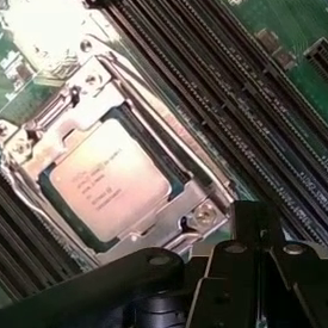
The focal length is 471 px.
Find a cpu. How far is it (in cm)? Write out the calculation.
Position in the image: (109, 181)
Endpoints: (78, 147), (142, 218)
Size in pixels = √((142 − 78)² + (218 − 147)²) = 96 px
Physical size ≈ 3.8 cm
Depth = focal length × physical size ÷ size in pixels = 471 × 3.8 ÷ 96 = 18.6 cm
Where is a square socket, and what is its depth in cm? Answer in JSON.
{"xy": [53, 124], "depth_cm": 19.1}
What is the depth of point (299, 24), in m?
0.17
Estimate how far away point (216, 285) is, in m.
0.09
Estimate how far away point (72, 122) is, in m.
0.19
